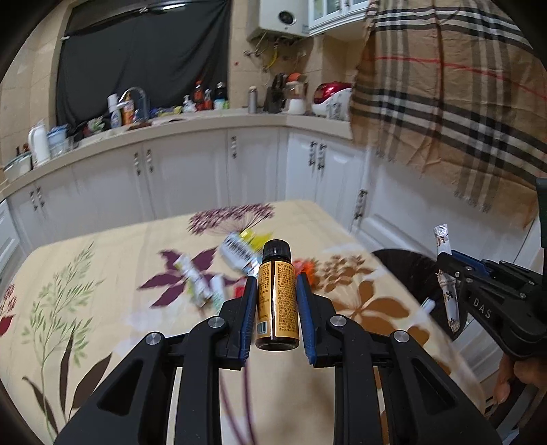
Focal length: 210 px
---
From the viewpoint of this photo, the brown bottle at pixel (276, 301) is 4.2 inches away.
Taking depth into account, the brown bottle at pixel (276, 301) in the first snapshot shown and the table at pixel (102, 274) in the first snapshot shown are 12.1 inches apart.
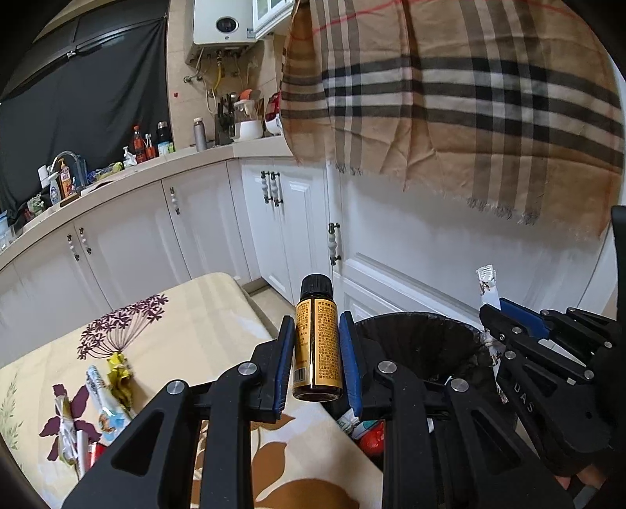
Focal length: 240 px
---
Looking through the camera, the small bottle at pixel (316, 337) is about 4.3 inches away.
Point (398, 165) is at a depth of 12.7 inches.
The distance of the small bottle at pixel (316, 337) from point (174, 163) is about 37.8 inches.
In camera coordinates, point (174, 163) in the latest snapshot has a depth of 30.1 inches.
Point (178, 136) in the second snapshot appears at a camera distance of 45.1 inches.
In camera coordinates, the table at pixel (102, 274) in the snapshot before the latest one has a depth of 9.5 inches.
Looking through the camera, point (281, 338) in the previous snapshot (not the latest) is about 3.7 inches away.
